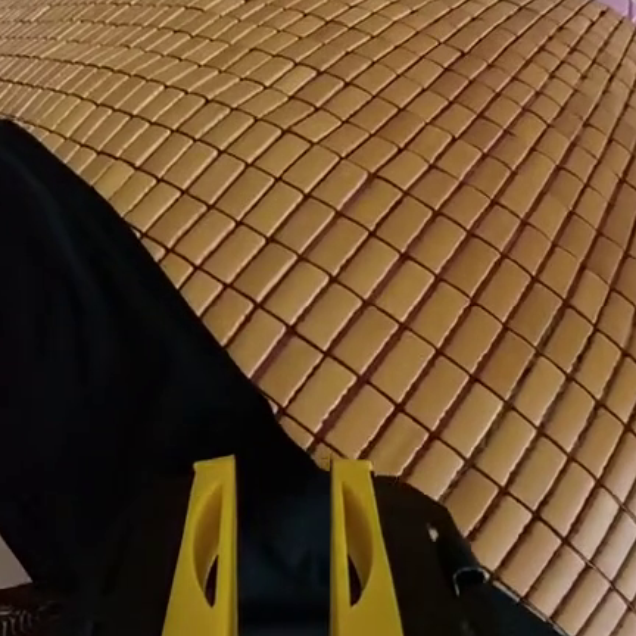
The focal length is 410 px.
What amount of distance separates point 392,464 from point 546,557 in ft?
0.36

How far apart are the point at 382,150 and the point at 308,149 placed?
0.169ft

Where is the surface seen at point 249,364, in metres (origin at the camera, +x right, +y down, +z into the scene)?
(-0.039, 0.025, 0.234)

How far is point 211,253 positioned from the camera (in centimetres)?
26.5

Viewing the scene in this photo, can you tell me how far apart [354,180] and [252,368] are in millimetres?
148

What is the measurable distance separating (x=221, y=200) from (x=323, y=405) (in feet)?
0.51

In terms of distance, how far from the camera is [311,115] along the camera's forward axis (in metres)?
0.32

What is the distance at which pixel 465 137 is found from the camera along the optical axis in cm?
31.6

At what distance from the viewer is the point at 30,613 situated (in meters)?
0.33

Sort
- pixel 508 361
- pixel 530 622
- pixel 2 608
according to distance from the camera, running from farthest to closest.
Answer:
pixel 2 608 > pixel 508 361 > pixel 530 622

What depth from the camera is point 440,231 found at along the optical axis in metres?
0.27

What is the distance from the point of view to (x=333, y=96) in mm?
330

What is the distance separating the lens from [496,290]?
0.838ft

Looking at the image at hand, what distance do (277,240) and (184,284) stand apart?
0.06 m

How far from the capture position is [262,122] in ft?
1.02

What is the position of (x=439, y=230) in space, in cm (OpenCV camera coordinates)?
(7.8, -6.0, 27.3)

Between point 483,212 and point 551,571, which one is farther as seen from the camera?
point 483,212

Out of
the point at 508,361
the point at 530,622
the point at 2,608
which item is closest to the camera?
the point at 530,622

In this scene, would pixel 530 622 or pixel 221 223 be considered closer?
pixel 530 622

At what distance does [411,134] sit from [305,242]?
13.1 centimetres

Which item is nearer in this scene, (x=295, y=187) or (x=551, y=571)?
(x=551, y=571)

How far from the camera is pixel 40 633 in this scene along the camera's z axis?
0.30m

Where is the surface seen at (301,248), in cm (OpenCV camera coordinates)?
(-1.0, -4.4, 26.6)
